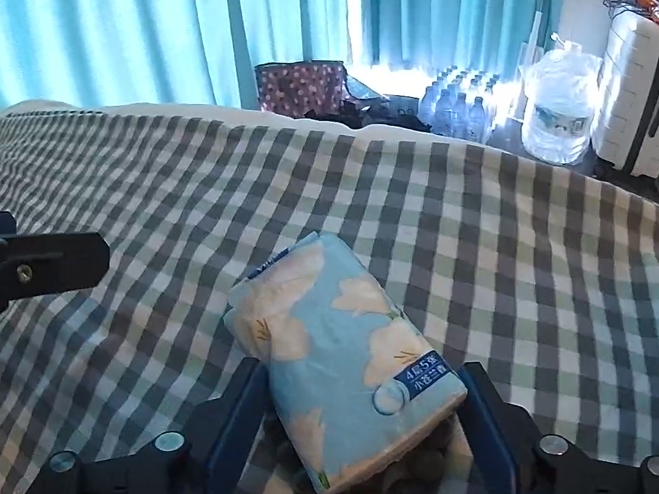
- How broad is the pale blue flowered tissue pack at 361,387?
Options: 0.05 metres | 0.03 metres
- 0.05 metres
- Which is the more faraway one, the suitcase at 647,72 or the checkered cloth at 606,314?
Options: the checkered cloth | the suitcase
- the suitcase
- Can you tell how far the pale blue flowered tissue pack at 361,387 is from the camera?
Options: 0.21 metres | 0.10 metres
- 0.10 metres
